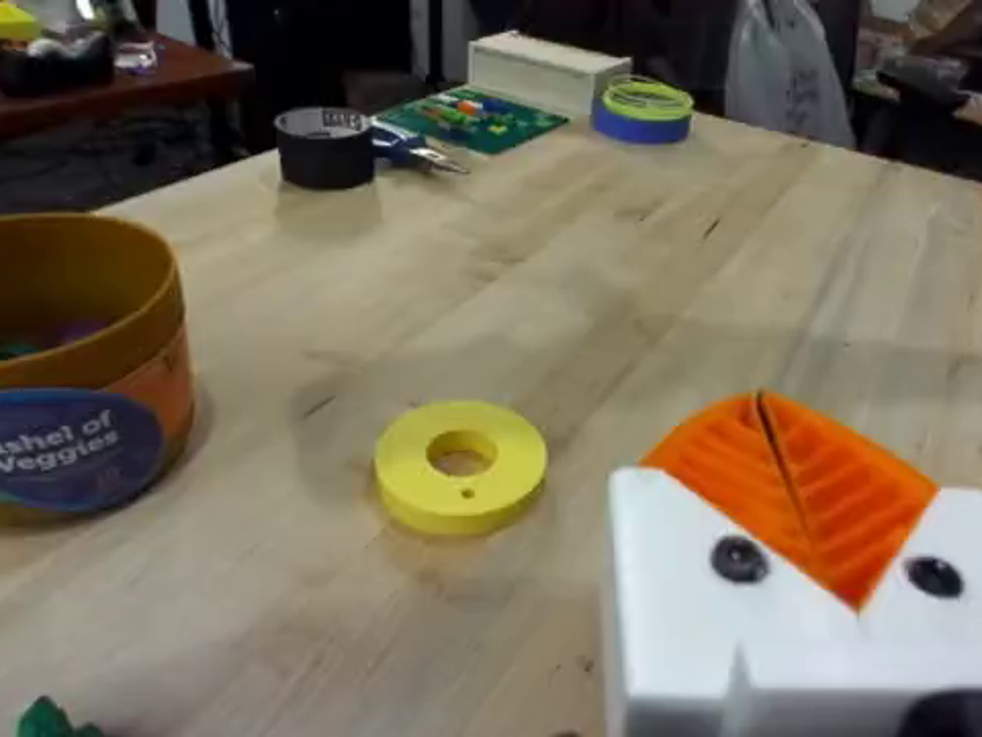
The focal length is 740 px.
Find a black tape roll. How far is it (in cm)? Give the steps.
Pixel: (324, 134)
Opposite edges: (279, 149), (371, 149)
Size in the image = 371 - 279 = 92 px
Actual size: about 8.0 cm
Depth = focal length * actual size / size in the image = 740 * 8.0 / 92 = 64.3 cm
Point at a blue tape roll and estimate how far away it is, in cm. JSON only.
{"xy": [633, 132], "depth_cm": 86.0}
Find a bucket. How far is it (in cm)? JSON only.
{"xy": [56, 420], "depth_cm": 30.6}
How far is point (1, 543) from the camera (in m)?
0.336
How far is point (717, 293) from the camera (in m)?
0.590
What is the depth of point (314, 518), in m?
0.364
